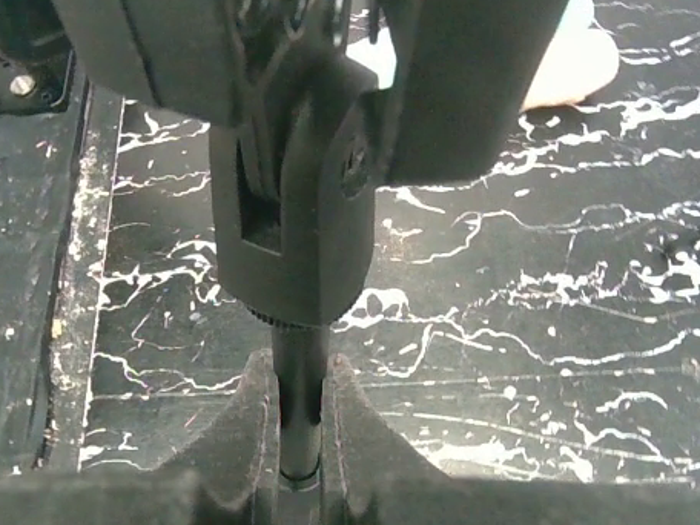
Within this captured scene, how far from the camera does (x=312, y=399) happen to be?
110 millimetres

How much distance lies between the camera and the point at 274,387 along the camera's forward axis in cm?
11.7

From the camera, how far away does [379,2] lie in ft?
0.211

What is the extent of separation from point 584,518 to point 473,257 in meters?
0.376

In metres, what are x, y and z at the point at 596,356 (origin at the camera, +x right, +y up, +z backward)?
(0.148, -0.057, -0.369)

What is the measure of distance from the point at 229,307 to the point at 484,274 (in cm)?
16.7

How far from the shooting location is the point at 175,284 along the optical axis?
1.296 ft

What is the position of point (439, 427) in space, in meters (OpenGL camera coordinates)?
(0.052, -0.096, -0.349)

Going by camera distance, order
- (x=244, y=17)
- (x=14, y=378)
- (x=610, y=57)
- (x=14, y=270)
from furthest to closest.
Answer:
(x=610, y=57)
(x=14, y=270)
(x=14, y=378)
(x=244, y=17)

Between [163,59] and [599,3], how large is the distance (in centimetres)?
53.3

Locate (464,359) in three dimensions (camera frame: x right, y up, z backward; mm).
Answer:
(69, -59, -368)

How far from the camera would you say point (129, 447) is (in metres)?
0.344

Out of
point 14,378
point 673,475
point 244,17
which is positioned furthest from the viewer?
point 14,378

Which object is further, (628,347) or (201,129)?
(201,129)

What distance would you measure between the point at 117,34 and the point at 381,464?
62 mm

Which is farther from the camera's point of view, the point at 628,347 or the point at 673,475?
the point at 628,347

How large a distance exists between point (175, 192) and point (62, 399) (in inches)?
6.37

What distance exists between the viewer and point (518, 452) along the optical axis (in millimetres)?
342

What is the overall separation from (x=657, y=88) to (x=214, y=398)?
393 millimetres

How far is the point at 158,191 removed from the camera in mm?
431

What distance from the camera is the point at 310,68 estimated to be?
0.078 m

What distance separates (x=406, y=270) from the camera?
15.66 inches

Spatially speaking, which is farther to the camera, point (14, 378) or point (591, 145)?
point (591, 145)
